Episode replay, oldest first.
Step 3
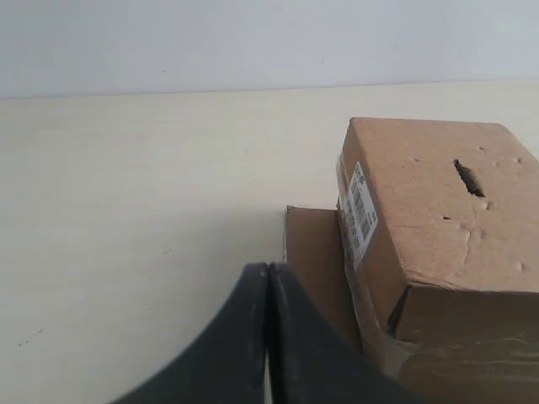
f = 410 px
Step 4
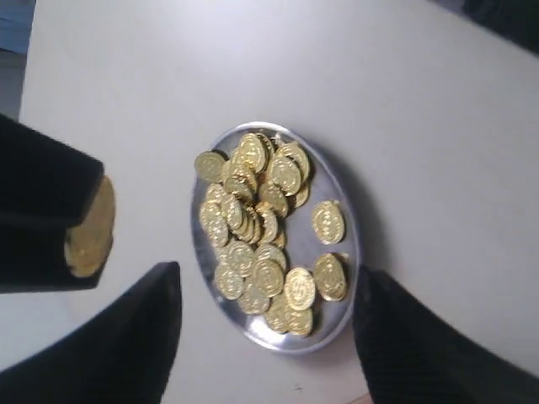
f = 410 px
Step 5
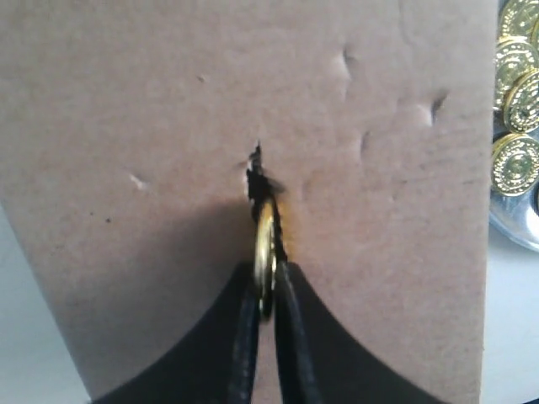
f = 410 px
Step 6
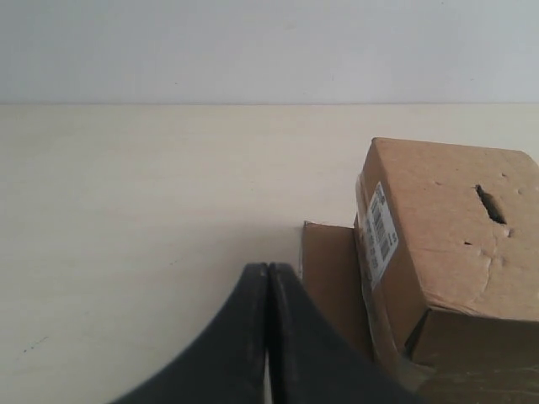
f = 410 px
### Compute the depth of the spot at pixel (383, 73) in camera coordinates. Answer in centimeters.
67.4 cm

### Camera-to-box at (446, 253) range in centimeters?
24.6 cm

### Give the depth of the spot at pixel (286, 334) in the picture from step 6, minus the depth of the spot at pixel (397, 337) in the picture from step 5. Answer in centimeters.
-5.1 cm

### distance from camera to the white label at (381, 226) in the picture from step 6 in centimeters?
29.8 cm

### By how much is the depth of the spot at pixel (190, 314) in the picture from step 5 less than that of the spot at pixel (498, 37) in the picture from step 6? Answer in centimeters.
57.9 cm

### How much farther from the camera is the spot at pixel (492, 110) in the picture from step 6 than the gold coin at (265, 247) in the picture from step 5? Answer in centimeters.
60.3 cm

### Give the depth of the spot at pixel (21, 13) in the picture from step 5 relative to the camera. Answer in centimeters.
9.0 cm

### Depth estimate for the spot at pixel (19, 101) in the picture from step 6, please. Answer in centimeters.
61.9 cm

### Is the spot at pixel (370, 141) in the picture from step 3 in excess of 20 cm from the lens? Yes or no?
yes

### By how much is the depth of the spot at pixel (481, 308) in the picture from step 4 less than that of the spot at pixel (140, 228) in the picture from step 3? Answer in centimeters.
14.0 cm

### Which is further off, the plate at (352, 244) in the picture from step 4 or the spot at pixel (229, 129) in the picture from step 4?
the spot at pixel (229, 129) in the picture from step 4

